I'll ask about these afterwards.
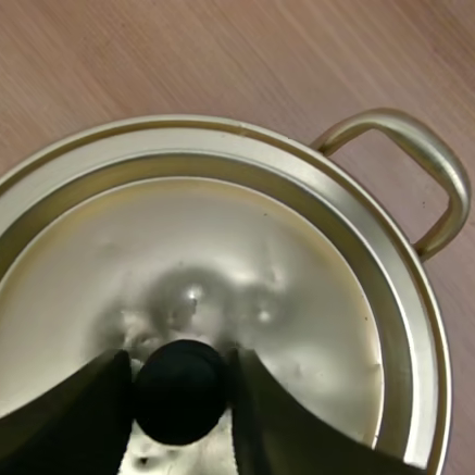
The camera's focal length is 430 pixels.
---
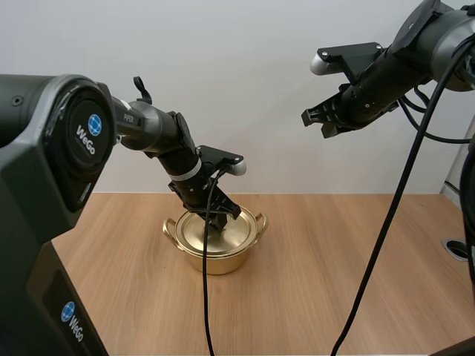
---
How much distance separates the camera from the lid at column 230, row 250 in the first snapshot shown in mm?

The lid at column 230, row 250 in the first snapshot shown sits about 143 mm away.

